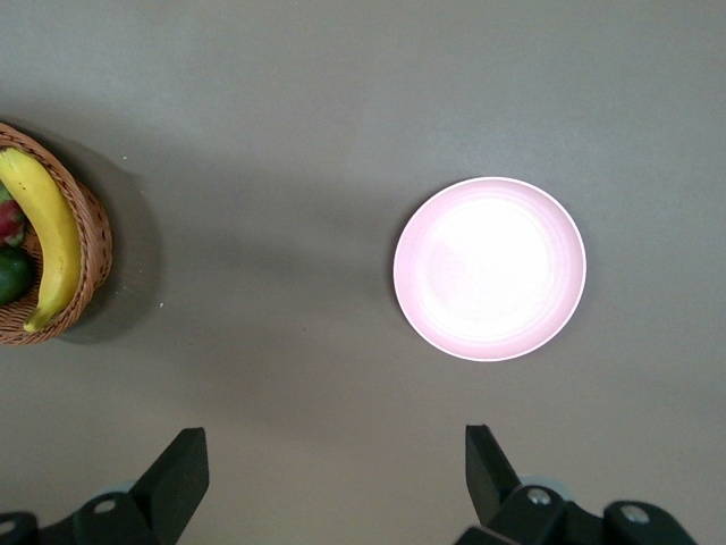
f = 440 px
You're trying to reach the pale pink round plastic plate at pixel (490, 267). Move left or right?
[A] right [B] left
-> A
gap between jaw tips and the banana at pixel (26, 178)?
[A] 95 cm [B] 44 cm [C] 30 cm [D] 65 cm
-> B
if the hand moves 68 cm straight ahead, does it still fall short of the pale pink round plastic plate
[A] Yes [B] No
-> B
In the gripper frame, how far must I translate up or down so I'm aligned with the pale pink round plastic plate?
[A] down by 3 cm [B] up by 3 cm
-> B
